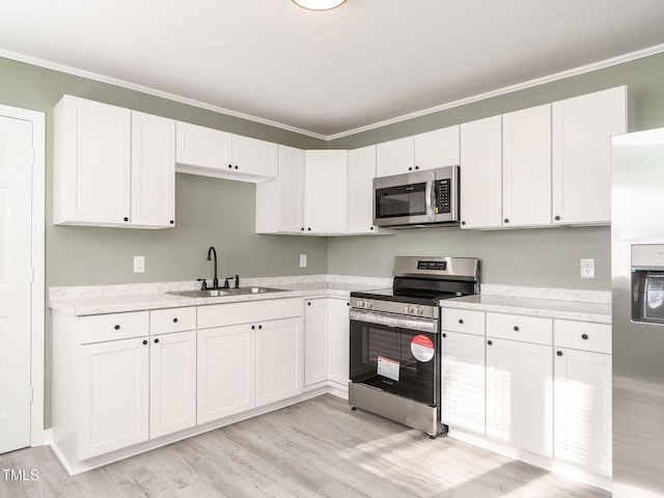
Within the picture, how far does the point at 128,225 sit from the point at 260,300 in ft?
3.46

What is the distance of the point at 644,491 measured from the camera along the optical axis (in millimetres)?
1858

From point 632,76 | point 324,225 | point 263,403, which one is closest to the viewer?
point 632,76

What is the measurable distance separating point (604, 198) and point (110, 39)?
300cm

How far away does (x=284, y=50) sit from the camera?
263 cm

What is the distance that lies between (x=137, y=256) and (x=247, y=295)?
2.86 feet

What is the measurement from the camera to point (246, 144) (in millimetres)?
3469

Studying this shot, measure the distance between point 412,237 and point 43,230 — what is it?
9.06 ft

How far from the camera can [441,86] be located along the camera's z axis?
3184 mm

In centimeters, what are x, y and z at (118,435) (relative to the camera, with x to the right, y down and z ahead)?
(-125, 109, 249)

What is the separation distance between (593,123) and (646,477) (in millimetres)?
1834

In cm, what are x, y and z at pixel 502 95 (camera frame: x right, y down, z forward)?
(129, -116, 323)

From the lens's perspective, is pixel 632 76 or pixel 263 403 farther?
pixel 263 403

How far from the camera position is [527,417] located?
248cm

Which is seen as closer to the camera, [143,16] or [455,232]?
[143,16]

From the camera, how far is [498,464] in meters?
2.52

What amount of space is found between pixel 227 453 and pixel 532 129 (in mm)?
2801

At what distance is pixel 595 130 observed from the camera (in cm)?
247

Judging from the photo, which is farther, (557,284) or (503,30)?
(557,284)

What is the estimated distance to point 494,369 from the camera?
2.62m

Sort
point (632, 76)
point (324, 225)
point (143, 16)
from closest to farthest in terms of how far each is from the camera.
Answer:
point (143, 16)
point (632, 76)
point (324, 225)

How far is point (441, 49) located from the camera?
8.56 feet

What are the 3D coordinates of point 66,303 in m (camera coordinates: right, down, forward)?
(-1.62, 0.33, 2.62)
